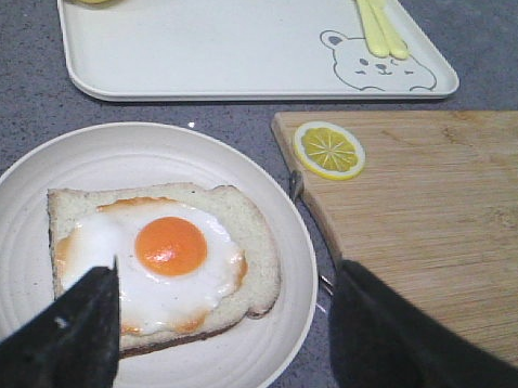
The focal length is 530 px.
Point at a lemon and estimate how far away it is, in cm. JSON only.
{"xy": [326, 149], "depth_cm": 40.9}
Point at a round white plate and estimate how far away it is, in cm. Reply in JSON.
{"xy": [192, 382], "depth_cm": 28.3}
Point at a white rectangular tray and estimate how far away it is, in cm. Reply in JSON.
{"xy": [237, 18], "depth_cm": 53.3}
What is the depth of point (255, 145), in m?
0.421
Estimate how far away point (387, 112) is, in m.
0.466
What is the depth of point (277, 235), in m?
0.347
